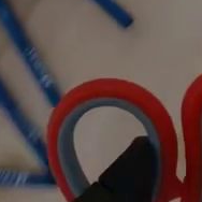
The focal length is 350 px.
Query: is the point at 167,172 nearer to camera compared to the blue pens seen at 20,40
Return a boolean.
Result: True
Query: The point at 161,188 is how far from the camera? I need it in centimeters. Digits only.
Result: 9.5
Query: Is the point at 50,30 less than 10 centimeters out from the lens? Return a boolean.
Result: False
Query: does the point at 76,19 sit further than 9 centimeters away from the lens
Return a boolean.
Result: True
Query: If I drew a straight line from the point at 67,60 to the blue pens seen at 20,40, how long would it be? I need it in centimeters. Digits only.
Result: 2.7
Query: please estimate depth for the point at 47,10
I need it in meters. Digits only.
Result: 0.196
